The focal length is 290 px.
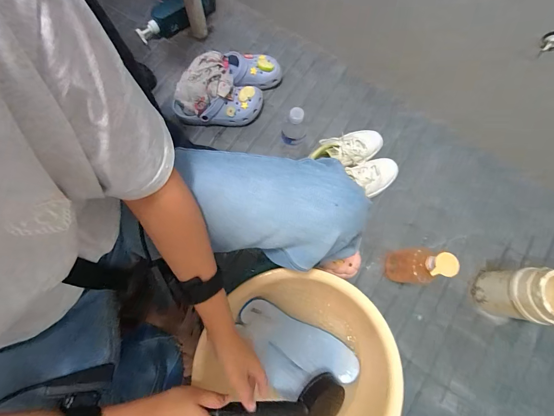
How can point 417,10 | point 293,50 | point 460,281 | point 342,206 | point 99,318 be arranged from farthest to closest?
point 293,50 > point 460,281 > point 417,10 > point 99,318 > point 342,206

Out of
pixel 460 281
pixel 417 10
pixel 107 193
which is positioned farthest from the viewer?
pixel 460 281

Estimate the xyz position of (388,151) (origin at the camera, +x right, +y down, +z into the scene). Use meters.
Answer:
(0.322, -0.164, 0.827)

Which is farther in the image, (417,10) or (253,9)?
(253,9)

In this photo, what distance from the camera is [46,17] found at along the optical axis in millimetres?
155

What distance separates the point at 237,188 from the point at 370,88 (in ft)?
2.346

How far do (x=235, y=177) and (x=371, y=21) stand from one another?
70.0 cm

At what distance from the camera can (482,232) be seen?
786 mm

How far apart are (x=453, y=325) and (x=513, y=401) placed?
0.676 feet

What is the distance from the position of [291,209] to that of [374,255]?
0.517 metres

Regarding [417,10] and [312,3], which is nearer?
[417,10]

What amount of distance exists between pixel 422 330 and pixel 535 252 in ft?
1.259

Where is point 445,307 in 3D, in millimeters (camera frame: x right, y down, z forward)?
(425, 249, 750)

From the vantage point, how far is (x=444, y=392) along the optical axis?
0.695 m

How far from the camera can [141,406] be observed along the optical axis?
1.226 feet

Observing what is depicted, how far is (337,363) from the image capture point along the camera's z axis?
0.534m

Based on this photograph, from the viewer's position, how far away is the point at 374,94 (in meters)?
0.874

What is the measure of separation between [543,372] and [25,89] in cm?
107.2

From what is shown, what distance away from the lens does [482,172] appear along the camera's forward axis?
819 mm

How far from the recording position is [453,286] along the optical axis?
728 millimetres

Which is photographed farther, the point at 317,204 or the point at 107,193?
the point at 317,204

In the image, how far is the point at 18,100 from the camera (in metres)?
0.164

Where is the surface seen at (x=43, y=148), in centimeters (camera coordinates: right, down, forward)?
(-16.0, -4.1, 19.6)
